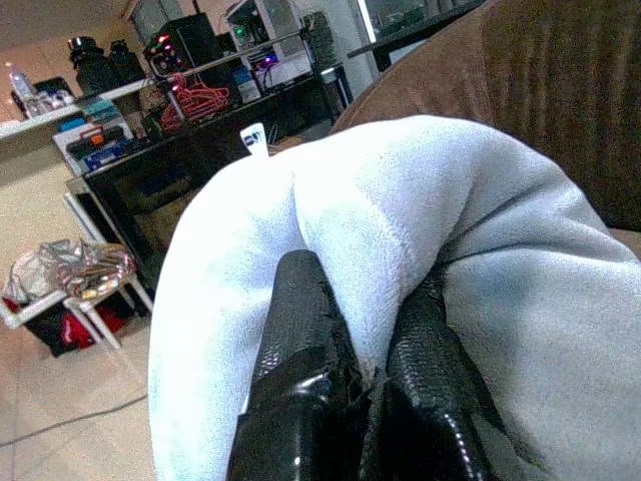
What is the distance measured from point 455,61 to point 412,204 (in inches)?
27.16

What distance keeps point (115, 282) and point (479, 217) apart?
1.807 meters

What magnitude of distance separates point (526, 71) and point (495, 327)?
0.624 meters

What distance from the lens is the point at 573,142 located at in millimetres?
557

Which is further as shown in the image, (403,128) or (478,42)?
(478,42)

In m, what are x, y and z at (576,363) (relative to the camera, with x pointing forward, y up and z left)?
(0.086, -0.026, -0.054)

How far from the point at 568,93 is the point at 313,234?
60.6 centimetres

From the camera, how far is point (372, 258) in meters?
0.068

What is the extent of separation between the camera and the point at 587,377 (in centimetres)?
8.5

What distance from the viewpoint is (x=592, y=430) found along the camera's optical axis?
81mm

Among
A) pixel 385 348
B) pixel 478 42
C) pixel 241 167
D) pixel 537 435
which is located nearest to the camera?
pixel 385 348

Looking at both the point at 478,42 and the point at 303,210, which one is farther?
the point at 478,42

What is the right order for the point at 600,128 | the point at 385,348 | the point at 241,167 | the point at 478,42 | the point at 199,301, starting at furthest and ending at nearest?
the point at 478,42
the point at 600,128
the point at 241,167
the point at 199,301
the point at 385,348

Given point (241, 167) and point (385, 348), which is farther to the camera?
point (241, 167)

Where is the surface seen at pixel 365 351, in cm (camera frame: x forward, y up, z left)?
(6.1, -1.7, -0.7)

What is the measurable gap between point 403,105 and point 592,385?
67.2 centimetres

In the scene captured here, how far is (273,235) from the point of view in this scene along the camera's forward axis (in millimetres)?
103

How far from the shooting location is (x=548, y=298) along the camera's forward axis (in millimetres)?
93

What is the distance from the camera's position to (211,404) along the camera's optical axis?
89 millimetres

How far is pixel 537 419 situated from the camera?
0.084 meters

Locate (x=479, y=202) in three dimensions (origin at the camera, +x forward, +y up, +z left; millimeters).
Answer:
(97, 8, -38)

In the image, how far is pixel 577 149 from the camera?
0.555 meters
